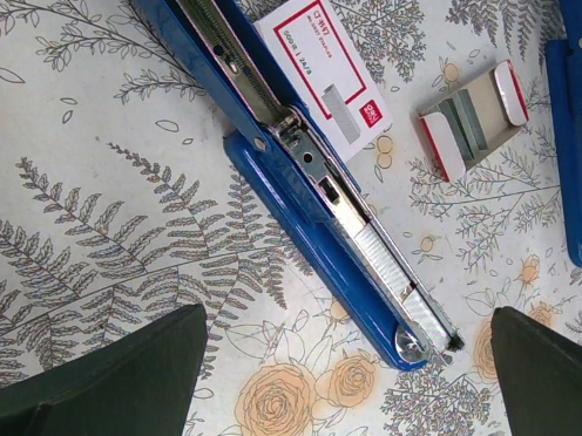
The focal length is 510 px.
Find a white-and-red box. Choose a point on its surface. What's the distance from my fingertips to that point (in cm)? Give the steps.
Where the fingertips would meet: at (349, 315), depth ≈ 14.9 cm
White-and-red box: at (304, 34), depth ≈ 20.8 cm
Ahead = object depth - fingertip depth = 20.8 - 14.9 = 5.9 cm
Right of the fingertips ≈ -2.0 cm
Down from the fingertips ≈ -10.9 cm
Distance = √(ahead² + right² + down²) = √(5.9² + (-2.0)² + (-10.9)²) = 12.6 cm
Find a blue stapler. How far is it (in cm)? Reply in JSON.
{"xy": [283, 157], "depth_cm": 19.0}
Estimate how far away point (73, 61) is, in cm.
17.3
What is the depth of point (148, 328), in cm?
11.9
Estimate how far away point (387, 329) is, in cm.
24.8
